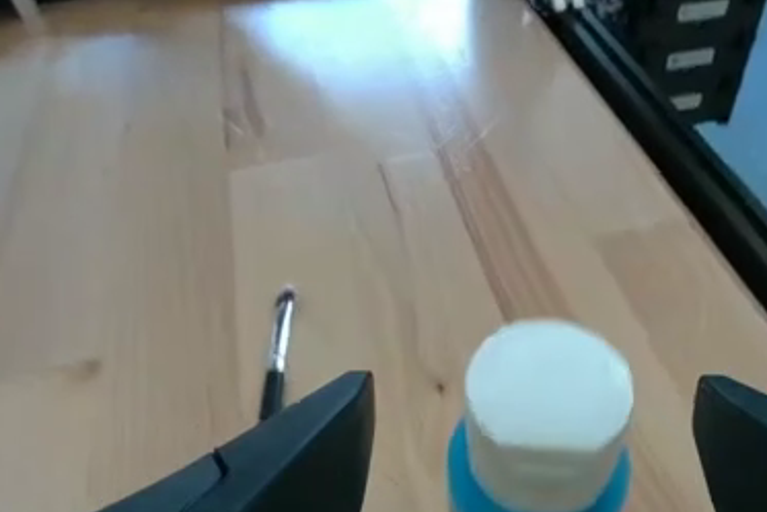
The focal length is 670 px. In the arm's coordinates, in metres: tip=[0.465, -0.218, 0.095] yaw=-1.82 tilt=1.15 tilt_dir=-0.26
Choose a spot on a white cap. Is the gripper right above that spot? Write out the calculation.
White cap: at (550, 387)
Where the gripper would land: (532, 402)
Offset right in the picture: about 0.002 m
Offset up in the picture: about -0.001 m
Picture right, in the arm's axes = (cos(yaw), sin(yaw)) = (cos(-1.82), sin(-1.82)) = (-0.247, -0.969)
Picture up, in the arm's axes = (-sin(yaw), cos(yaw)) = (0.969, -0.247)
Move = offset right * picture right + offset up * picture up = 0.002 * (-0.247, -0.969) + (-0.001) * (0.969, -0.247) = (-0.001, -0.002) m
Target = tip + move = (0.465, -0.218) + (-0.001, -0.002) = (0.464, -0.220) m
Length of the move = sqrt((-0.001)^2 + (-0.002)^2) = 0.002 m
Lined up (within 0.02 m)? 0.002 < 0.02, so yes
